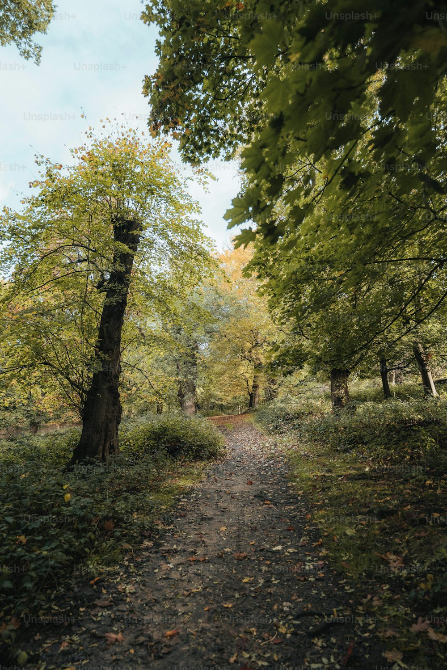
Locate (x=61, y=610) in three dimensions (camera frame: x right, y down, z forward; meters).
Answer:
(-1.62, 2.76, 3.04)

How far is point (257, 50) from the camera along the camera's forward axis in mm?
1523

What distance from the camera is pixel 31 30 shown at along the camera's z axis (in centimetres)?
826

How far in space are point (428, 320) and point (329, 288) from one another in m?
6.12

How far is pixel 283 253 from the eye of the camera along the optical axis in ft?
11.8

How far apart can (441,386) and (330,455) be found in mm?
11116

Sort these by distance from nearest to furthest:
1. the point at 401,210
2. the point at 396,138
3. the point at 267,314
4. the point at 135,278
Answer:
the point at 396,138, the point at 401,210, the point at 135,278, the point at 267,314

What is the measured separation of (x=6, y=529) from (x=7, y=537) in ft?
0.81

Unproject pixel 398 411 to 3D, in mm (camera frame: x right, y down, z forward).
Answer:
(5498, 2401, 9570)

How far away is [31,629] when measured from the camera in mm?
2816

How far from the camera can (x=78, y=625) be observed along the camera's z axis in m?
2.92

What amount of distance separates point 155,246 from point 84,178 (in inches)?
110

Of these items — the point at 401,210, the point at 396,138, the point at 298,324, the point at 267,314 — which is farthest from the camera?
the point at 267,314

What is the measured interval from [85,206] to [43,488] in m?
5.62

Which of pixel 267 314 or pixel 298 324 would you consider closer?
pixel 298 324

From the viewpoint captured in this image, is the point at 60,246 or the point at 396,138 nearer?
the point at 396,138

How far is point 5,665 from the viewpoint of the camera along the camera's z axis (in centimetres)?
245

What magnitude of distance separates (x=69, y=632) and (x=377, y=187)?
5.49 meters

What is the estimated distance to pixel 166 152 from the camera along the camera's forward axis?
9289mm

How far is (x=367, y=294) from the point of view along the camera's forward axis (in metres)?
6.24

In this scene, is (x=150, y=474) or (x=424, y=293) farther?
(x=150, y=474)

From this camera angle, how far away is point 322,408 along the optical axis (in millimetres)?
15414

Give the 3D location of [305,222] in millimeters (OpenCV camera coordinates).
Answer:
(1177, -1625, 4395)
